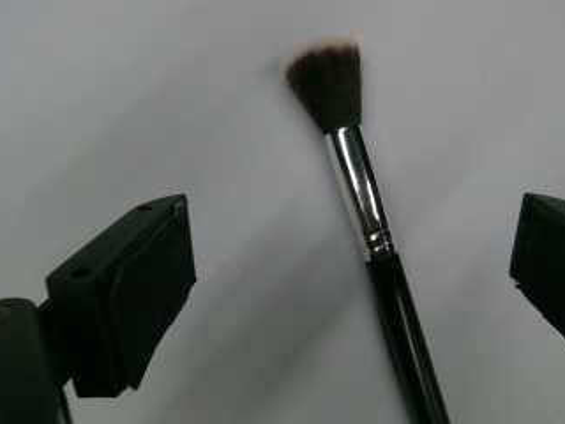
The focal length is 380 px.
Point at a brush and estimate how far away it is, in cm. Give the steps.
Position in the image: (323, 68)
Endpoints: (318, 45), (399, 381)
Span in the image = √((399 − 318)² + (381 − 45)²) = 346 px
Physical span ≈ 12.1 cm
Depth = focal length × physical span ÷ span in the image = 380 × 12.1 ÷ 346 = 13.3 cm
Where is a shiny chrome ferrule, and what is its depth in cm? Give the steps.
Position in the image: (348, 152)
Endpoints: (340, 128), (380, 258)
Span in the image = √((380 − 340)² + (258 − 128)²) = 136 px
Physical span ≈ 4.6 cm
Depth = focal length × physical span ÷ span in the image = 380 × 4.6 ÷ 136 = 12.9 cm
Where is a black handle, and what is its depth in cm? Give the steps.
Position in the image: (401, 329)
Endpoints: (389, 348), (422, 338)
Span in the image = √((422 − 389)² + (348 − 338)²) = 34 px
Physical span ≈ 1.2 cm
Depth = focal length × physical span ÷ span in the image = 380 × 1.2 ÷ 34 = 13.4 cm
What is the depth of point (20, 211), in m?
0.121
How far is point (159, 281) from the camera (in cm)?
8.2
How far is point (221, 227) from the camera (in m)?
0.131
